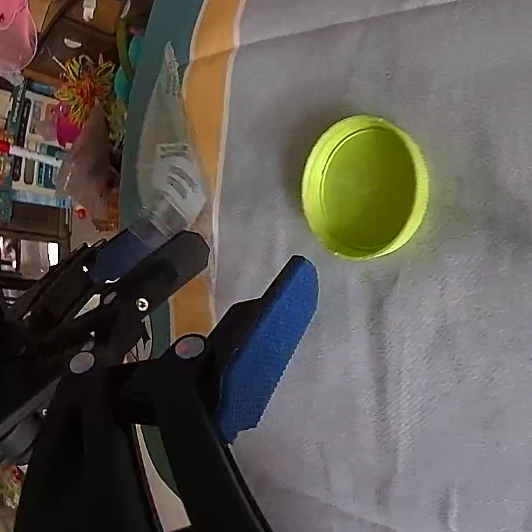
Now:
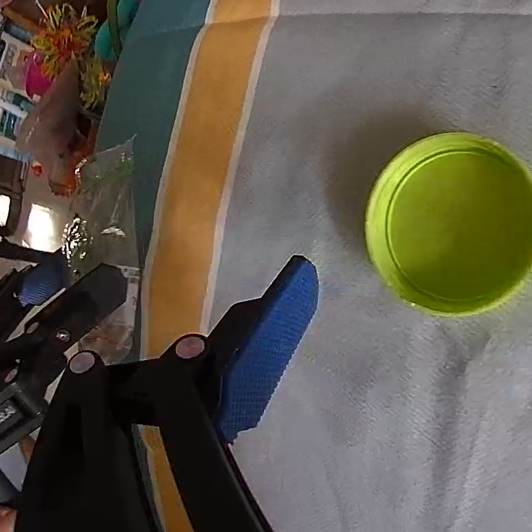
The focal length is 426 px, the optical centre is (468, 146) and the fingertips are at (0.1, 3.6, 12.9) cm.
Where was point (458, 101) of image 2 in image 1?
[362, 90]
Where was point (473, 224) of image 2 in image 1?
[377, 187]
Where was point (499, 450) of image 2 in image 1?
[420, 377]
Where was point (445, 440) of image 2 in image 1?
[380, 369]
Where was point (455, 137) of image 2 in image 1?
[357, 120]
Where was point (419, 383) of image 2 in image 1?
[356, 320]
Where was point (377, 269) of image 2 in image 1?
[311, 230]
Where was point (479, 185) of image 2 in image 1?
[378, 155]
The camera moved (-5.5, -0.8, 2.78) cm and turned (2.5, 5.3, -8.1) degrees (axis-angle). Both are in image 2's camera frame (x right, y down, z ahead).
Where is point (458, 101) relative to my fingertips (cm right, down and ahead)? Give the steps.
Same point in image 1: (362, 90)
Lens distortion: small
Without the rotation = (362, 90) rotated by (-2.5, -5.3, 8.1) degrees = (328, 90)
Parallax in x = 328 − 458 = -130 px
Pixels from centre = 328 − 468 = -140 px
Depth = (focal length × move right − pixels from centre × move ahead) / parallax = (426 × (-5.5) − (-140) × 2.78) / (-130) = (-2343 − (-389.2)) / (-130) = -1953.8 / (-130) = 15.0 cm
Right of the camera = (x − centre x) × depth / focal length = (458 − 468) × 15.0 / 426 = -0.4 cm
Down from the camera = (y − centre y) × depth / focal length = (101 − 146) × 15.0 / 426 = -1.6 cm
From the fingertips = (right, down, depth) − fingertips = (-0.4, -1.6, 15.0) − (0.1, 3.6, 12.9) = (-0.5, -5.2, 2.1) cm
Would the fingertips close on that exact spot? no
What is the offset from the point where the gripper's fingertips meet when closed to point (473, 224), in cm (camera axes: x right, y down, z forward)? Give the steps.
Same point in image 1: (377, 187)
Lens distortion: small
Without the rotation = (377, 187) rotated by (-2.5, -5.3, 8.1) degrees = (328, 191)
Parallax in x = 328 − 473 = -145 px
Pixels from centre = 328 − 468 = -140 px
Depth = (focal length × move right − pixels from centre × move ahead) / parallax = (426 × (-5.5) − (-140) × 2.78) / (-145) = (-2343 − (-389.2)) / (-145) = -1953.8 / (-145) = 13.5 cm
Right of the camera = (x − centre x) × depth / focal length = (473 − 468) × 13.5 / 426 = 0.2 cm
Down from the camera = (y − centre y) × depth / focal length = (224 − 146) × 13.5 / 426 = 2.5 cm
From the fingertips = (right, down, depth) − fingertips = (0.2, 2.5, 13.5) − (0.1, 3.6, 12.9) = (0.1, -1.1, 0.6) cm
Would the fingertips close on that exact spot? maybe
